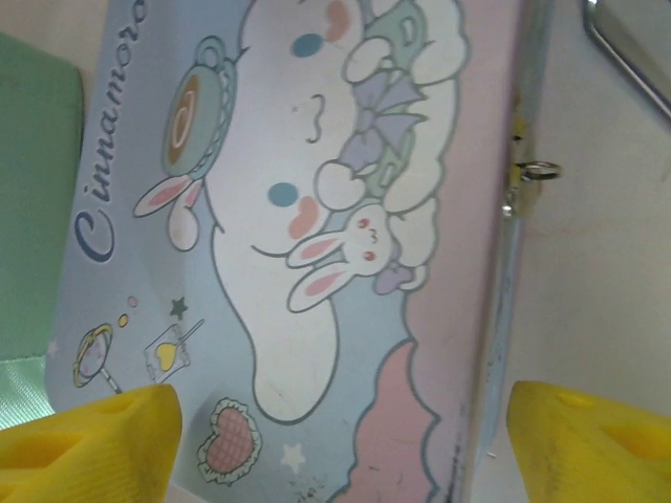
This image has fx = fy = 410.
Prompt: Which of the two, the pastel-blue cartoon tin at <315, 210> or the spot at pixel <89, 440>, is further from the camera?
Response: the pastel-blue cartoon tin at <315, 210>

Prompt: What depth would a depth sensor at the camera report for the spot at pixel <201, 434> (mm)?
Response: 98 mm

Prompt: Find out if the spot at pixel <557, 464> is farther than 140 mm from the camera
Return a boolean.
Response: false

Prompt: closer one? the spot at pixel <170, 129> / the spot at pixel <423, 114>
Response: the spot at pixel <423, 114>

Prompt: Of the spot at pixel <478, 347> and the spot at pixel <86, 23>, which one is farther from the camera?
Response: the spot at pixel <86, 23>

